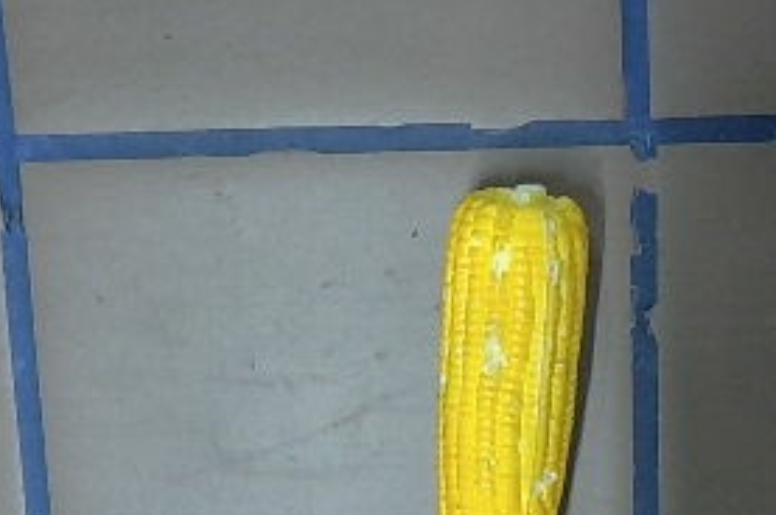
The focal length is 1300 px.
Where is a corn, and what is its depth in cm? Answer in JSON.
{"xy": [514, 258], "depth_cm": 43.8}
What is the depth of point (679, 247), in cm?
48.4
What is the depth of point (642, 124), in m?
0.476
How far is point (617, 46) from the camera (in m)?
0.472
